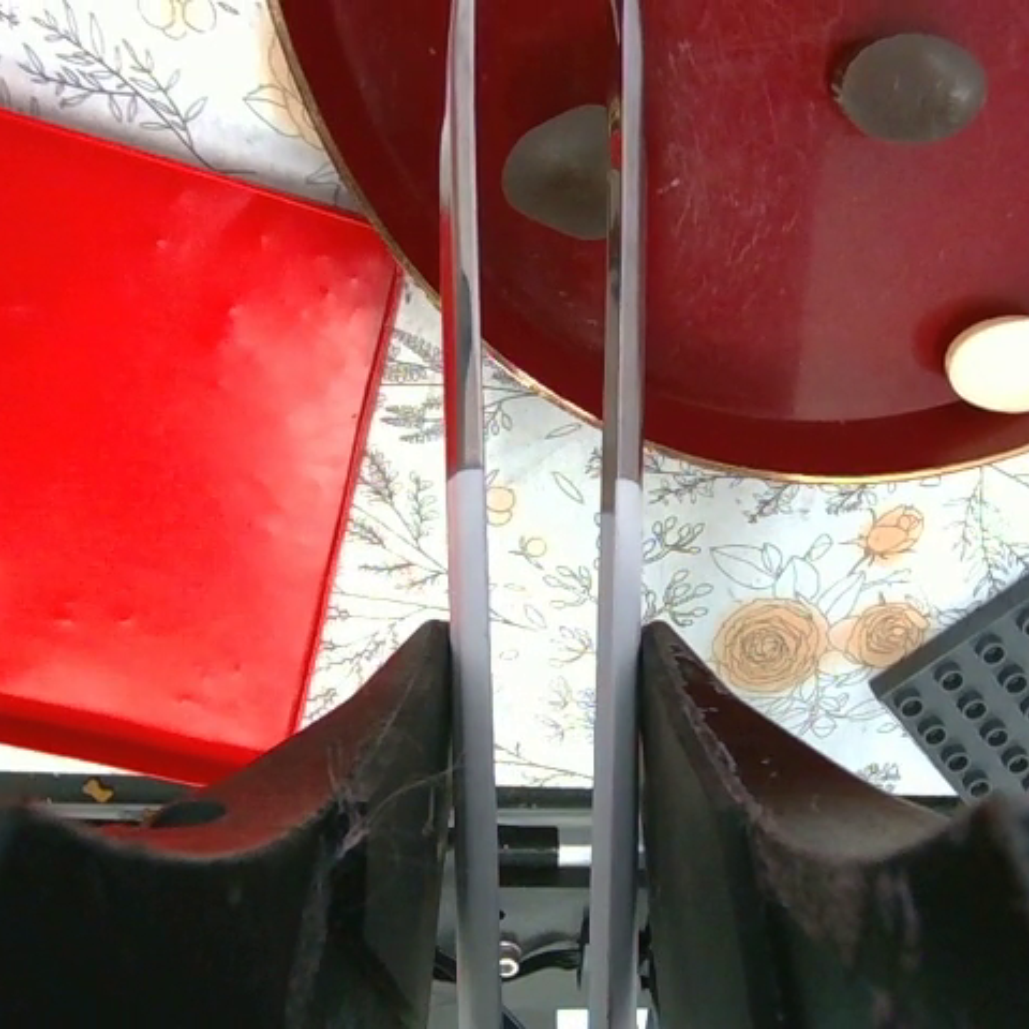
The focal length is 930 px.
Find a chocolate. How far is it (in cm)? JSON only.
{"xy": [1021, 361], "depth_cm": 25.8}
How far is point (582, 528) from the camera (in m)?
0.297
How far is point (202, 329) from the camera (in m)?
0.263
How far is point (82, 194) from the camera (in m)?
0.246
